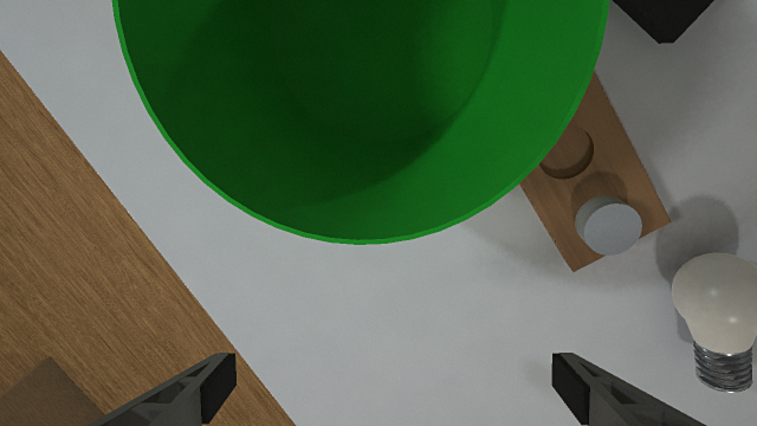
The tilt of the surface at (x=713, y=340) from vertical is 45°.
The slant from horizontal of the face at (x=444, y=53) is 0°.
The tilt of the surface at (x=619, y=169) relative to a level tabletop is 0°.
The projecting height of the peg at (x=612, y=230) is 0.5 inches.
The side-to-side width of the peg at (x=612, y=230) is 1.1 inches.
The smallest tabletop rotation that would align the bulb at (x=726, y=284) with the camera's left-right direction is 75°.
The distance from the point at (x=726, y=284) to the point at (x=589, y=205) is 2.9 inches.
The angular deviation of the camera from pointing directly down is 20°.
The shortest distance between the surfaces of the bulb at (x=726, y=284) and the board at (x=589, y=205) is 1.0 inches.
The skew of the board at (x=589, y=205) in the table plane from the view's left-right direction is 56°.
